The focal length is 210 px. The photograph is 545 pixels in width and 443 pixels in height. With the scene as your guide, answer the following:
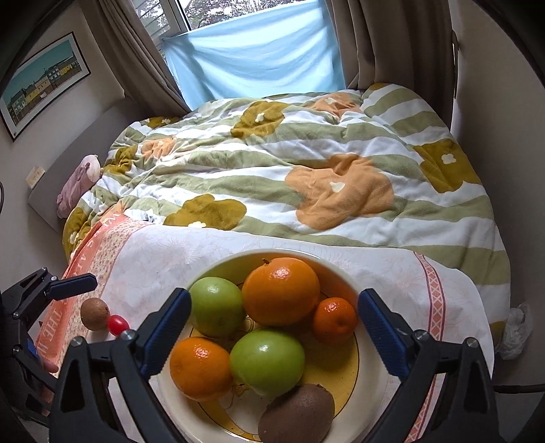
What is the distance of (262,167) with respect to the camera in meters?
0.585

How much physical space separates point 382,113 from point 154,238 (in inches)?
33.50

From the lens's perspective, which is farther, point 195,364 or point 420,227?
point 420,227

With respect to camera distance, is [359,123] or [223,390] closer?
[223,390]

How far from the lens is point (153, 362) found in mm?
61

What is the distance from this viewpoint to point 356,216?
0.448 metres

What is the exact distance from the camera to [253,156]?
0.647 metres

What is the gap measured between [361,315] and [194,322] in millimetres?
134

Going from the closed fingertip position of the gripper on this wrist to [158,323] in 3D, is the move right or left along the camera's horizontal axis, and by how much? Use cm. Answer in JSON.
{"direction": "left", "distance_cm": 5.1}

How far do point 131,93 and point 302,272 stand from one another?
1.800 m

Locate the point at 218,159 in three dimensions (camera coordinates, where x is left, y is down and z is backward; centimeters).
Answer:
(19.3, -25.8, -68.9)

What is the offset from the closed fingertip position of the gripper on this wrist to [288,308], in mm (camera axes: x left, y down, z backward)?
(-9, 16, -7)

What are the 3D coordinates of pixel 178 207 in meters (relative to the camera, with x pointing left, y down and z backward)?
(0.311, -0.083, -0.634)

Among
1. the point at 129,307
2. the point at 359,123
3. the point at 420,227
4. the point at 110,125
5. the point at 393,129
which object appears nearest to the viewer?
the point at 129,307

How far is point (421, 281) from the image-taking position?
0.165 m

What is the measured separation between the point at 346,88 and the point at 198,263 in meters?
1.138

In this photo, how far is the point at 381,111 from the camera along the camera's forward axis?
0.641m

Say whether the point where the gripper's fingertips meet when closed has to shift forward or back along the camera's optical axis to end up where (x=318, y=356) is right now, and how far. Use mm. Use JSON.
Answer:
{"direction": "forward", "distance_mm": 20}

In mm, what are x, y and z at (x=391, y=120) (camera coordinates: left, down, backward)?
(-446, -422, -609)

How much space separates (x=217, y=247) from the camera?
25.9cm

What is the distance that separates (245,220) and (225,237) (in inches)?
8.59

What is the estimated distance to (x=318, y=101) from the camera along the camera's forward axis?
2.547 ft

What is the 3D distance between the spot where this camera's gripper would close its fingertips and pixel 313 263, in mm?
55

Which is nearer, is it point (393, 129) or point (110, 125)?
point (393, 129)

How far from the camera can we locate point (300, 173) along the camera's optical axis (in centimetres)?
55.5

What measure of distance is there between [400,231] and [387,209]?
0.216ft

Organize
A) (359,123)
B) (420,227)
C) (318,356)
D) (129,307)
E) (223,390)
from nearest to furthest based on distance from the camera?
(223,390)
(318,356)
(129,307)
(420,227)
(359,123)
